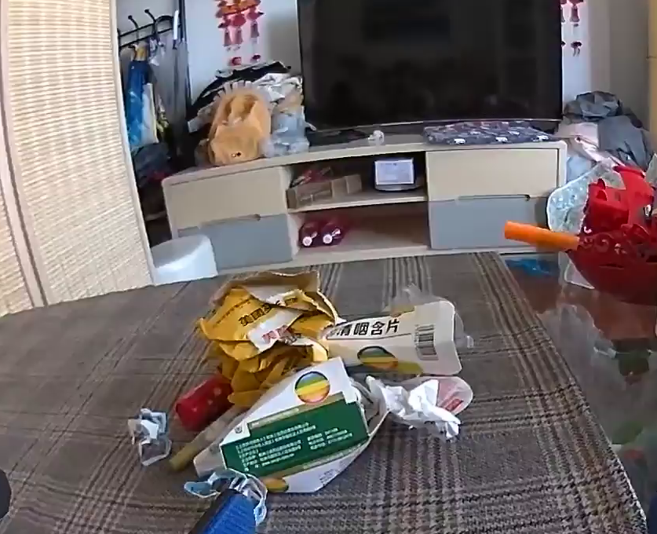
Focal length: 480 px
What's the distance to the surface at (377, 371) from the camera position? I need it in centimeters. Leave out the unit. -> 37.2
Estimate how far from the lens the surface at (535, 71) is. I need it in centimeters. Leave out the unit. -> 177.9
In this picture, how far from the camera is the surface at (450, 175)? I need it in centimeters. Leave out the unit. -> 160.1
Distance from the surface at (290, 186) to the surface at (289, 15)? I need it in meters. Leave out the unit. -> 0.893
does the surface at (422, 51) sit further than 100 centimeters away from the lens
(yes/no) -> yes
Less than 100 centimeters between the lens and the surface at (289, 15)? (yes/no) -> no
